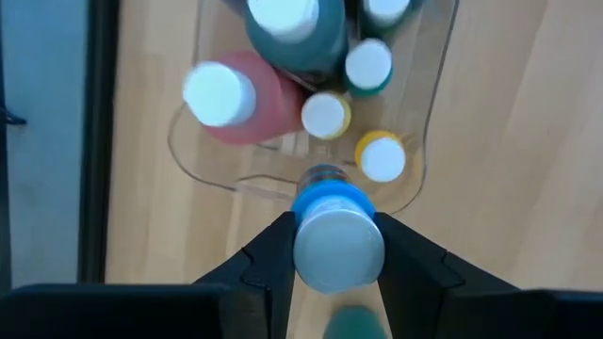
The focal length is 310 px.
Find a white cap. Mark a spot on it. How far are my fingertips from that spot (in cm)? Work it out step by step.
Where the fingertips would meet: at (332, 225), depth: about 11.0 cm
White cap: at (219, 90), depth: about 13.4 cm
Forward = object depth - fingertip depth = 13.4 - 11.0 = 2.4 cm
Right of the fingertips: about -4.8 cm
Down from the fingertips: about -5.5 cm
Distance = sqrt(forward^2 + right^2 + down^2) = sqrt(2.4^2 + (-4.8)^2 + (-5.5)^2) = 7.7 cm
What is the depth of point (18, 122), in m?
0.345
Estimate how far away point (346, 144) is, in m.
0.293
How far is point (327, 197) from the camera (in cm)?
10.5
